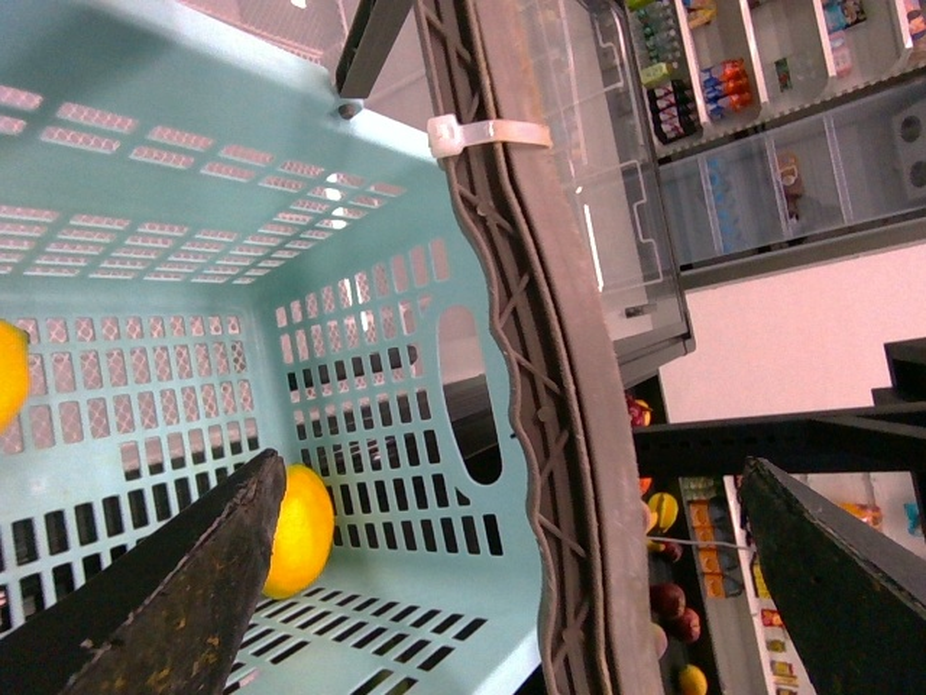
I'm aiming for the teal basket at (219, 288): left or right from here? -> Left
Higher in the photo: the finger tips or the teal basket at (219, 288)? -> The teal basket at (219, 288)
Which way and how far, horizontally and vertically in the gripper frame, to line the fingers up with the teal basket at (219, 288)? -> 17.0 cm to the left; 8.5 cm down
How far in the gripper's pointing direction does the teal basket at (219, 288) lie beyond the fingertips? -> Approx. 27.6 cm
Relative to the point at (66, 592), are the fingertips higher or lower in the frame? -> Higher
